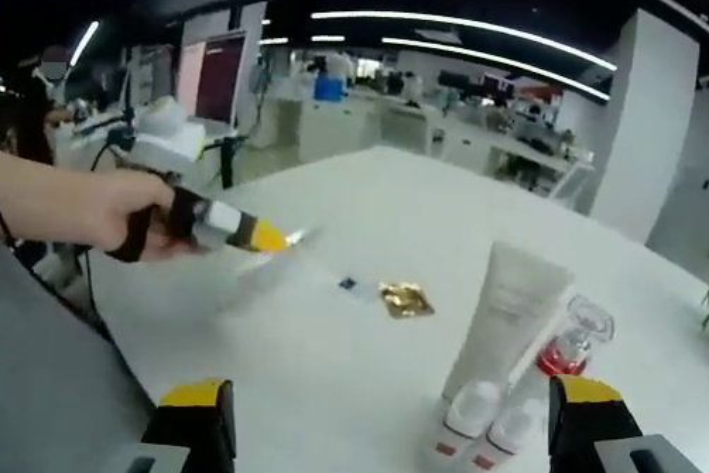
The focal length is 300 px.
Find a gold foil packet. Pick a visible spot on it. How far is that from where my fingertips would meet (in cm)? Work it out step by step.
Where the fingertips would meet: pixel (414, 373), depth ~ 12.8 cm
Gold foil packet: pixel (404, 298), depth ~ 41.1 cm
Forward = object depth - fingertip depth = 41.1 - 12.8 = 28.3 cm
Right of the fingertips ~ 0.9 cm
Down from the fingertips ~ 1.0 cm
Distance = sqrt(forward**2 + right**2 + down**2) = sqrt(28.3**2 + 0.9**2 + 1.0**2) = 28.3 cm
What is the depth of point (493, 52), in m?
3.661
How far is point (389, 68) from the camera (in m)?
4.276
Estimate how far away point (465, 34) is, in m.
3.628
